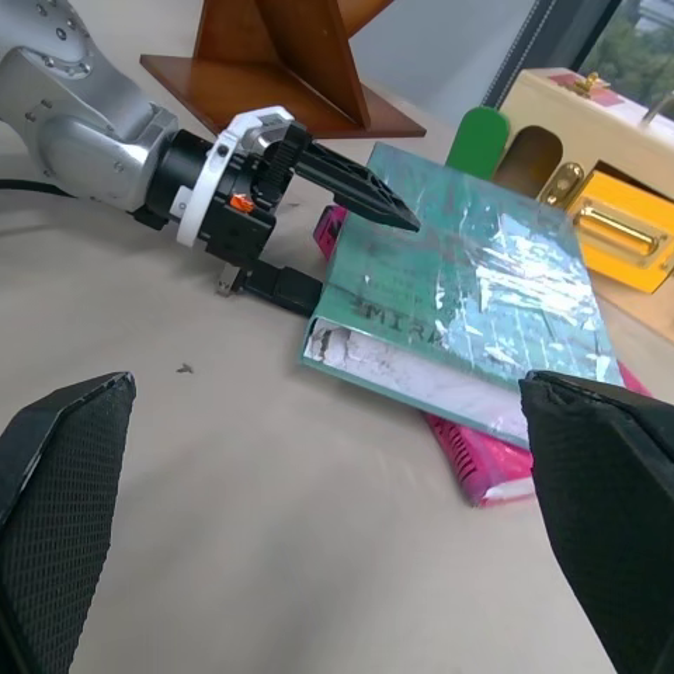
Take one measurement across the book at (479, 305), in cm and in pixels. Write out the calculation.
Real size ≈ 15.8 cm
Opposite edges: (335, 250), (614, 357)
Size in the image = sqrt((614 - 335)^2 + (357 - 250)^2) = 299 px
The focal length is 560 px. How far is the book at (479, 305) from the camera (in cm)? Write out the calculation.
Depth = focal length * real size / size in the image = 560 * 15.8 / 299 = 29.6 cm
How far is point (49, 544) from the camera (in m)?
0.068
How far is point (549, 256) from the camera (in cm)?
35.2
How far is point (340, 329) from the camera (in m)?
0.267
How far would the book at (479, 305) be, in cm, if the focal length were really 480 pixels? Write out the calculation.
Depth = focal length * real size / size in the image = 480 * 15.8 / 299 = 25.4 cm
